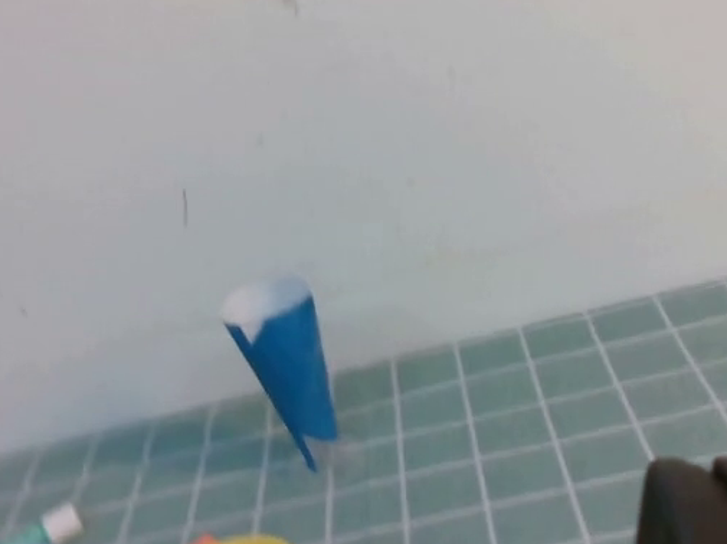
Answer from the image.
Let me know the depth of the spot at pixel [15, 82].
0.554 meters.
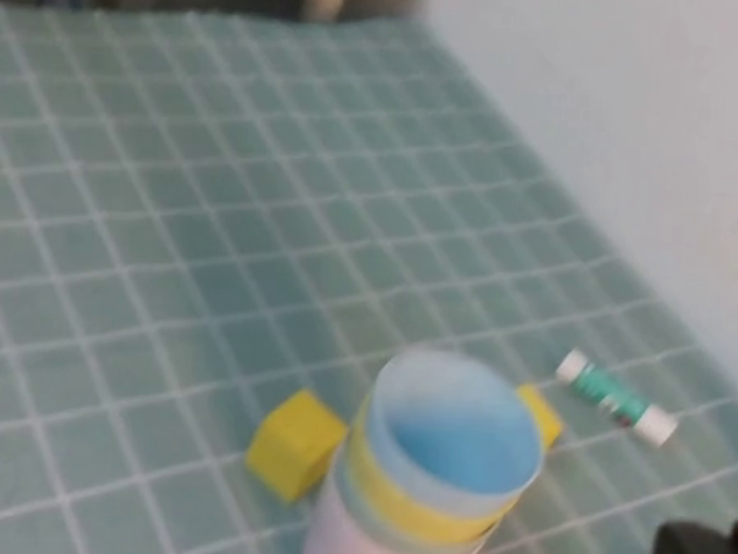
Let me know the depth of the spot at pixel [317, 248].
0.653 meters.
